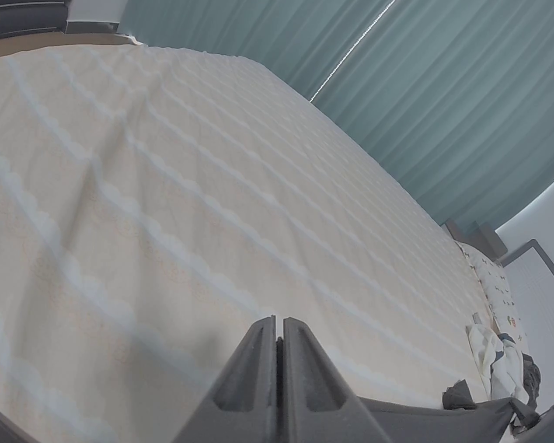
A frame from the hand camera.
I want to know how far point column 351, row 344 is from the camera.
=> About 253 millimeters from the camera.
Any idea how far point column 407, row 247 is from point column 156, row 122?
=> ~639 millimeters
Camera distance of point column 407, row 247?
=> The camera is 570 millimeters from point column 407, row 247.
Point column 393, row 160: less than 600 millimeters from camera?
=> no
